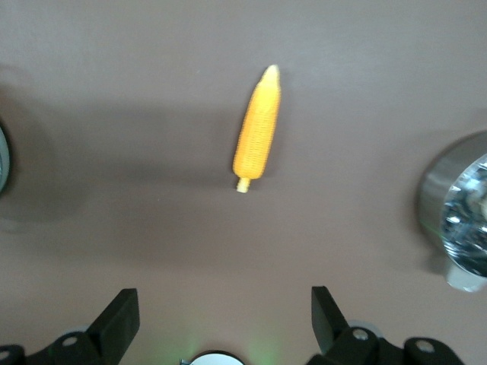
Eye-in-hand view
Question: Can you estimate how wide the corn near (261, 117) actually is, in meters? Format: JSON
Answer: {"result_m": 0.050}

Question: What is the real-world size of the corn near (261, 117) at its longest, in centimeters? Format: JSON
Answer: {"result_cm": 21.2}

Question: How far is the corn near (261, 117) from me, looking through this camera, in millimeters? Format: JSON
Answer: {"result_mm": 456}

